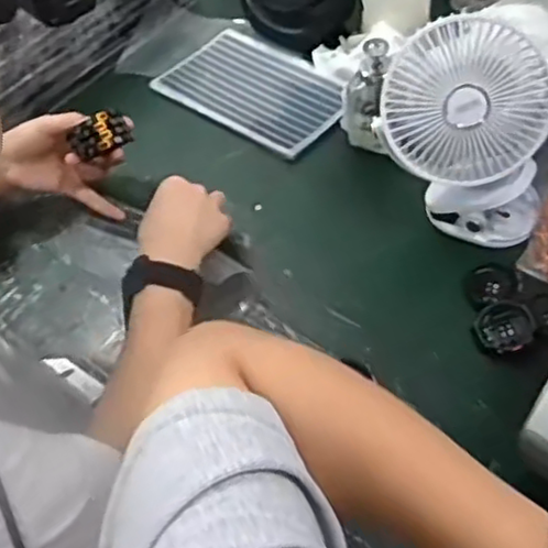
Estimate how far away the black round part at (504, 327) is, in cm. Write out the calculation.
Endpoints: (472, 328), (536, 328)
Real span ≈ 5.6 cm
Span in pixels = 536 - 472 = 64 px
Focal length ≈ 730 px
Distance = focal length × real span / span in pixels = 730 × 5.6 / 64 = 63.9 cm
